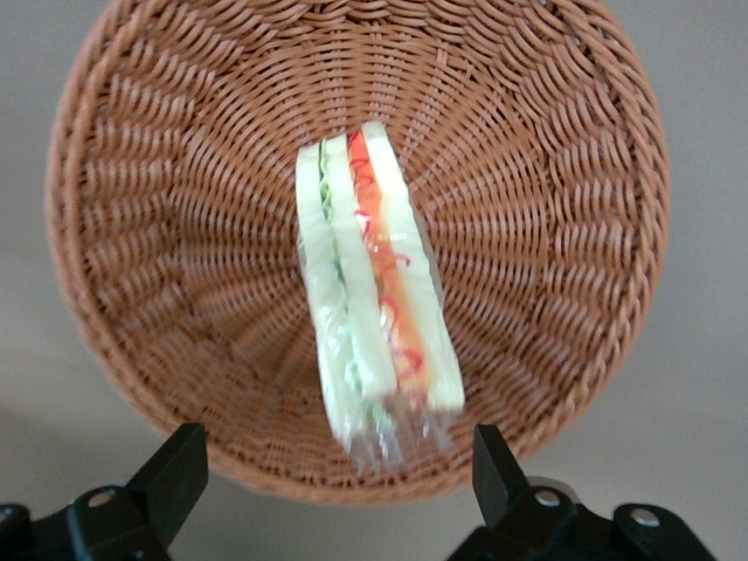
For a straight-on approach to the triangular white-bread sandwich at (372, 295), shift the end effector 10 mm right and 47 mm up.
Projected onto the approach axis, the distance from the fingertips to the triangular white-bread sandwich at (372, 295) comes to 17 mm.
